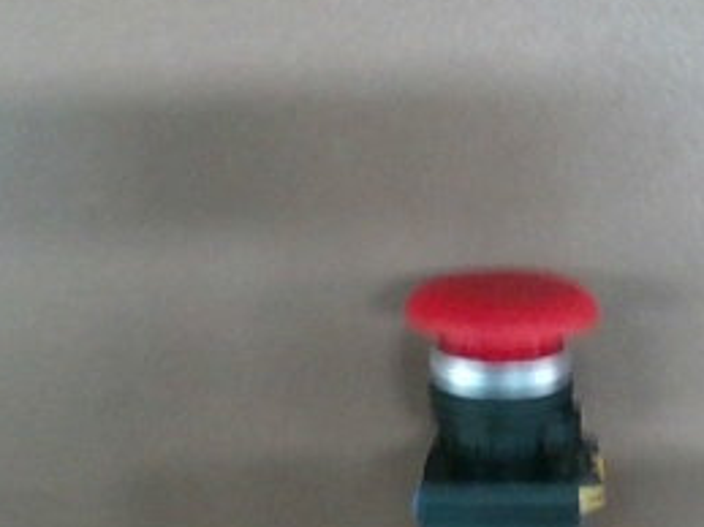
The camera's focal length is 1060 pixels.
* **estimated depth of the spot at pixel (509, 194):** 22.4 cm.
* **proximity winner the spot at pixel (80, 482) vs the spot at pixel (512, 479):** The spot at pixel (512, 479).
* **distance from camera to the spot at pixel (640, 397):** 22.6 cm.
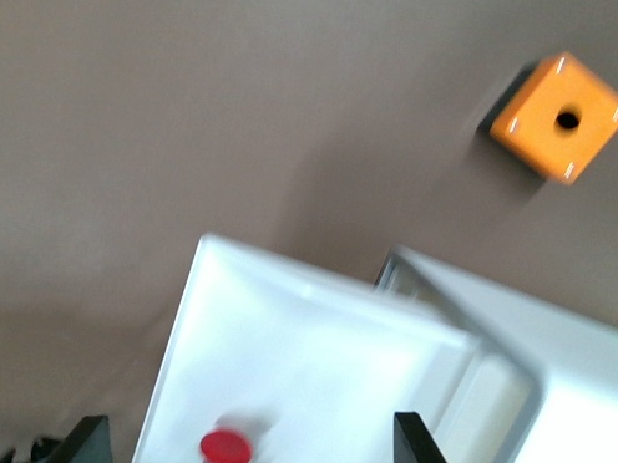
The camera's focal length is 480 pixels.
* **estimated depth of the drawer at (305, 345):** 34.9 cm.
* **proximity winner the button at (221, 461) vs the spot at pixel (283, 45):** The button at (221, 461).
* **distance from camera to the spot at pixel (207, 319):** 33.9 cm.
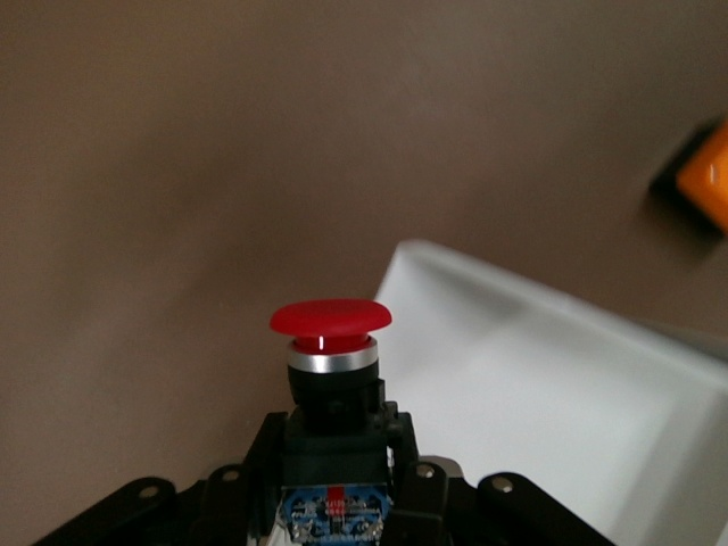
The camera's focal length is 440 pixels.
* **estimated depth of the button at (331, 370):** 13.1 cm.
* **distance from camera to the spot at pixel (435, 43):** 37.5 cm.
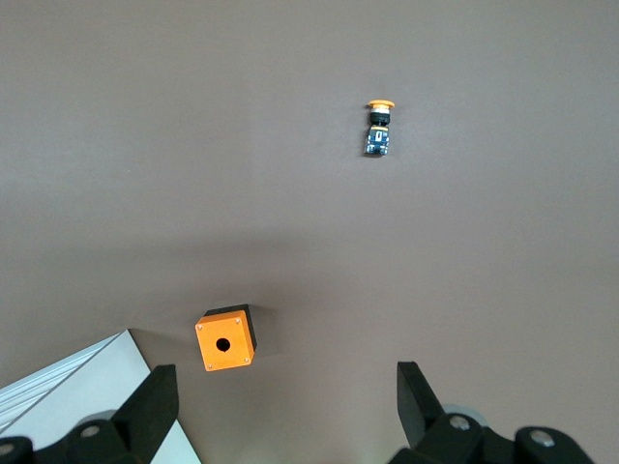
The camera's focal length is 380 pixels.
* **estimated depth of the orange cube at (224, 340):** 57.7 cm.
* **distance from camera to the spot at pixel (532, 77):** 56.0 cm.
